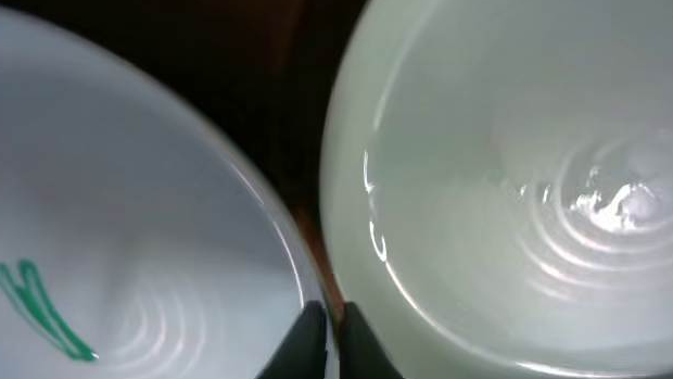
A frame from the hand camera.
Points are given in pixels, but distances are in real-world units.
> What's the as-the-crow-flies distance from point (371, 264) to point (16, 95)? Use a full sentence.
The 3D distance between point (371, 264) and point (16, 95) comes to 118 millimeters.
> Camera distance of the light blue plate at (128, 213)? Use a full sentence. (Use "NOT_FOUND" if it's out of view.)
The distance between the lens and the light blue plate at (128, 213) is 109 millimeters.
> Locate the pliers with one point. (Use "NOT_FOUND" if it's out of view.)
NOT_FOUND
> Give the depth of point (318, 224) relative to the camera. Use a full sentence.
Point (318, 224) lies at roughly 119 millimeters from the camera.
